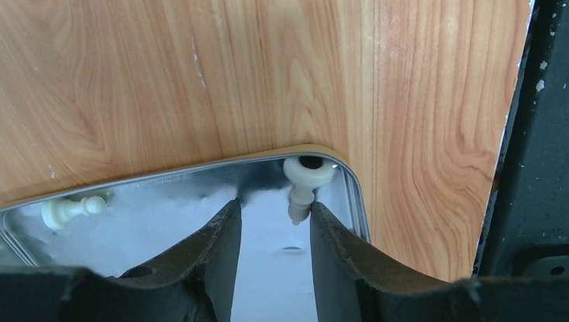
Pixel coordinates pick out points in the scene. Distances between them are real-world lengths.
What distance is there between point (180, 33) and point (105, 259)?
129 millimetres

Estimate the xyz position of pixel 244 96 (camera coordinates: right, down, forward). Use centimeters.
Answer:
(-1.6, -2.5, 13.1)

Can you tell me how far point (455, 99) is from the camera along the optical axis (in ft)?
0.43

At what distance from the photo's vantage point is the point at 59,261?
17.9cm

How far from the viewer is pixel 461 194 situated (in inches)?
6.03

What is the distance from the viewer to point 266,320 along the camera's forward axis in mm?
202

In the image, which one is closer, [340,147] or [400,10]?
[400,10]

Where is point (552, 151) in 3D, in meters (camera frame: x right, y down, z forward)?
(0.112, -0.004, 0.140)

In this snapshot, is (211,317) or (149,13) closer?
(211,317)

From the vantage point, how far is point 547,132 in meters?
0.14

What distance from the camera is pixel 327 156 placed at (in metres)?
0.14

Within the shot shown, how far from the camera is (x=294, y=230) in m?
0.16

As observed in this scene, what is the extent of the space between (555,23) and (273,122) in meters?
0.10

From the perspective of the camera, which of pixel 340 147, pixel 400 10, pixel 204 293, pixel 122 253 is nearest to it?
pixel 204 293

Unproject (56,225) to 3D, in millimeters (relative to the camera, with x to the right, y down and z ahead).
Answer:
(-102, 29, 146)

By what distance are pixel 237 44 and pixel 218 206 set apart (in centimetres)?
7.4

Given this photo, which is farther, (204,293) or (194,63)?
(194,63)

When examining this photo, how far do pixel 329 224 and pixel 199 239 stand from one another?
43mm

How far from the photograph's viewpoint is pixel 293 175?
0.14 meters

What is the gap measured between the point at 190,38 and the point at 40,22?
0.05 metres

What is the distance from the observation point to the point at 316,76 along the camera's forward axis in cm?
12.7

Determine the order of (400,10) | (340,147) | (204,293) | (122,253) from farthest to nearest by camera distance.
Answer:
(122,253), (340,147), (400,10), (204,293)
